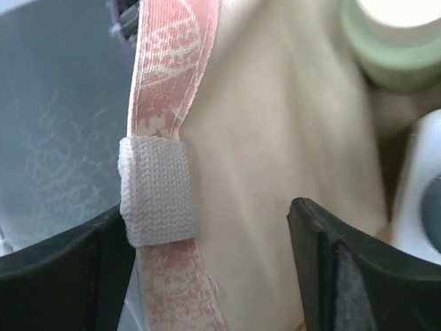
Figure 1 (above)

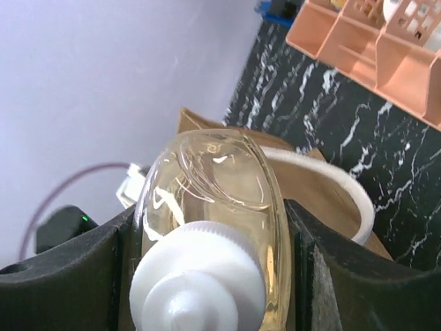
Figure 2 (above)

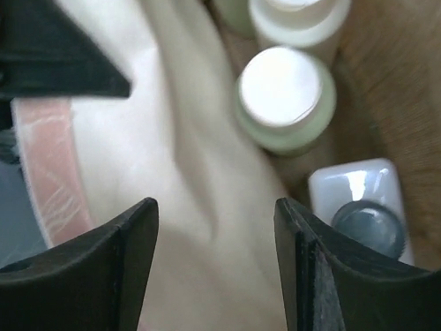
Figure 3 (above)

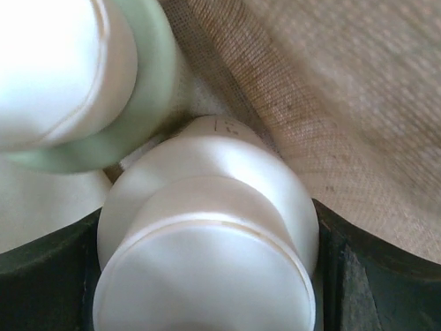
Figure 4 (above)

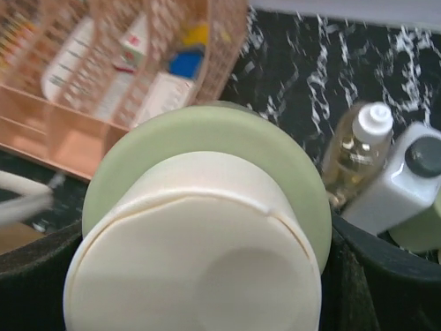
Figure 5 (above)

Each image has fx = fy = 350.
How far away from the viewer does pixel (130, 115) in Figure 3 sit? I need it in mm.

232 mm

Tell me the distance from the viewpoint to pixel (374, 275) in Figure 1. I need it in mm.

66 mm

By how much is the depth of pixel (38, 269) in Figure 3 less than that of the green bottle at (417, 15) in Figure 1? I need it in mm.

63 mm

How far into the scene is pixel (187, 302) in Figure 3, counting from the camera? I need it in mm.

219 mm

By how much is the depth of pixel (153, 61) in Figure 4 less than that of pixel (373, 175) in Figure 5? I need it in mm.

228 mm

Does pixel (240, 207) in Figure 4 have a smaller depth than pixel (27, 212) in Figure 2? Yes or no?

yes

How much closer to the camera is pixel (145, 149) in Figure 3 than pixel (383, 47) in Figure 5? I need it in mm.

304 mm

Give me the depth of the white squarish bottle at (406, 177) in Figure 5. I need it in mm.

290 mm

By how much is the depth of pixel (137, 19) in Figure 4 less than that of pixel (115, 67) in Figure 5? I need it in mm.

431 mm

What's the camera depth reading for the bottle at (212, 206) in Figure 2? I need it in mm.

118 mm

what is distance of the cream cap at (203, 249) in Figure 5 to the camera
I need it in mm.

72 mm

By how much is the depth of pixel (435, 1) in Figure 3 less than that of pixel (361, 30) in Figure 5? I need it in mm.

394 mm

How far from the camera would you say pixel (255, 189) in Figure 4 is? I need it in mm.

103 mm

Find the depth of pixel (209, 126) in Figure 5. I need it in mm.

103 mm

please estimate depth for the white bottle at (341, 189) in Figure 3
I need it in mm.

188 mm

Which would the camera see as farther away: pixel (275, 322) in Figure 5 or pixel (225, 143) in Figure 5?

pixel (225, 143) in Figure 5

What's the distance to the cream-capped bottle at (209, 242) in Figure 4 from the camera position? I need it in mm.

74 mm

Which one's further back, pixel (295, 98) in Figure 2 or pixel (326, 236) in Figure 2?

pixel (295, 98) in Figure 2

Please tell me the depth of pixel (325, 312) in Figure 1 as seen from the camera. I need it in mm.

97 mm

